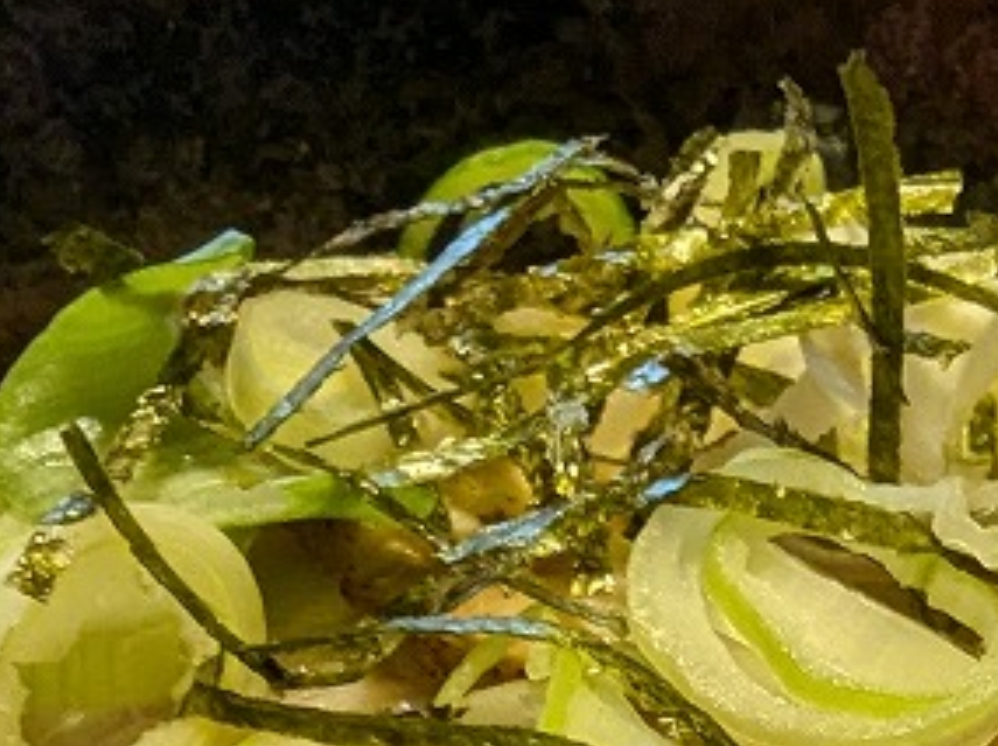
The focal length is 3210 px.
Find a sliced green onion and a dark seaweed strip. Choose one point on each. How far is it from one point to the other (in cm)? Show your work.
Sliced green onion: at (842, 632), depth ~ 17.5 cm
Dark seaweed strip: at (880, 260), depth ~ 18.1 cm
Difference across the image ~ 2.1 cm
Depth difference = 18.1 - 17.5 = 0.6 cm
Total distance = sqrt(difference across the image**2 + depth difference**2) = sqrt(2.1**2 + 0.6**2) = 2.2 cm
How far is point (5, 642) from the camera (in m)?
0.174
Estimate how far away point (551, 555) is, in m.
0.183
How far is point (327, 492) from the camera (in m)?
0.183
